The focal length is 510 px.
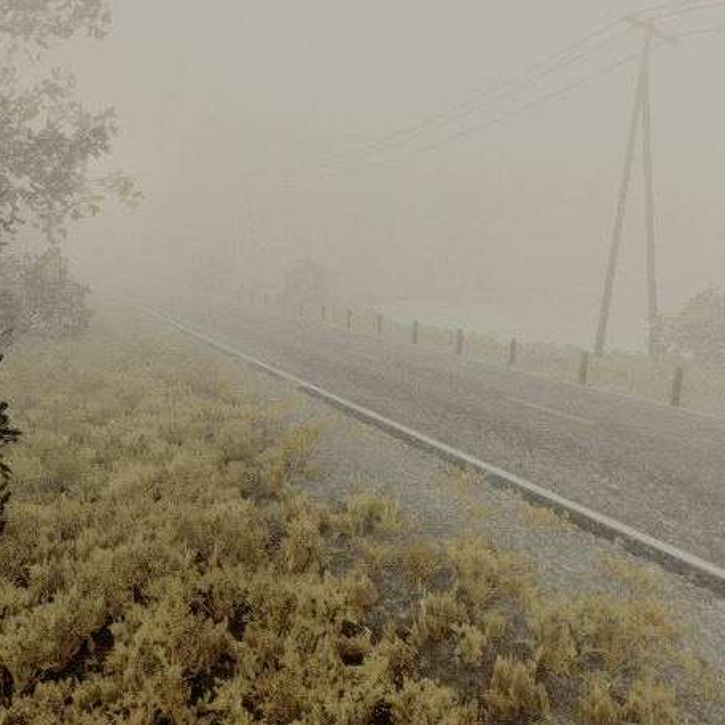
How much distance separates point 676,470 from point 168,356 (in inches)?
577

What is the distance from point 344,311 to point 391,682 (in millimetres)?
27295

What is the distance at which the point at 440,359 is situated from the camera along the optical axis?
17988 millimetres

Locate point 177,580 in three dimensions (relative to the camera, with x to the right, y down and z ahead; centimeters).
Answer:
(-195, 228, 527)

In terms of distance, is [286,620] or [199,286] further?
[199,286]

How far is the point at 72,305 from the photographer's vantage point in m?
19.1

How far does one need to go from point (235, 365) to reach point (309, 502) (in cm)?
1027

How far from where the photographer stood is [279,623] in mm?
5019

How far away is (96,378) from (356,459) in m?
7.72

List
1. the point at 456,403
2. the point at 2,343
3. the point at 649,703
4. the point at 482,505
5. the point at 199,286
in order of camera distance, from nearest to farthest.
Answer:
the point at 649,703 → the point at 482,505 → the point at 456,403 → the point at 2,343 → the point at 199,286

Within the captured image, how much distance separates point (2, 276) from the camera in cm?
1436

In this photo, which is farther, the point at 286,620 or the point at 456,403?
the point at 456,403

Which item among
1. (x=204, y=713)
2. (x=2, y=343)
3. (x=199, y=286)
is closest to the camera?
(x=204, y=713)

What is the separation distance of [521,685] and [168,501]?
485cm

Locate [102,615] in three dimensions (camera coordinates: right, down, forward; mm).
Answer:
(-2638, 2556, 5048)

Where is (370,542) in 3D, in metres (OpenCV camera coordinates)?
(0.08, 2.29, 6.66)

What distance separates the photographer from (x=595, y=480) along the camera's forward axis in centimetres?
850

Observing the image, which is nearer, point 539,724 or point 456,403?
point 539,724

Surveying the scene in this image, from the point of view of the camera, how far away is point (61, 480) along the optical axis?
24.9ft

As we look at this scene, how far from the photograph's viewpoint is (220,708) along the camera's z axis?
3991 mm

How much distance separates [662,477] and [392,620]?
19.3 ft

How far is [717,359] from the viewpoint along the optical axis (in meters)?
18.2

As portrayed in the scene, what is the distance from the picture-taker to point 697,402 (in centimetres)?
1479
